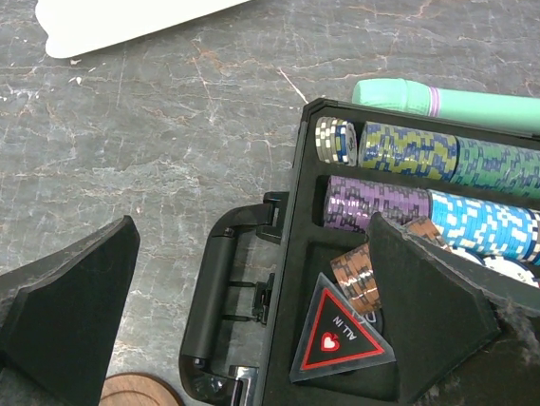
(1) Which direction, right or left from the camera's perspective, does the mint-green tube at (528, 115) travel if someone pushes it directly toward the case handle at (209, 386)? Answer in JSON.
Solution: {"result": "left"}
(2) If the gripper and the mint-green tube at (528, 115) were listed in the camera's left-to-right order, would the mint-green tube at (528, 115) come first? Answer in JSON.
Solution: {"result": "no"}
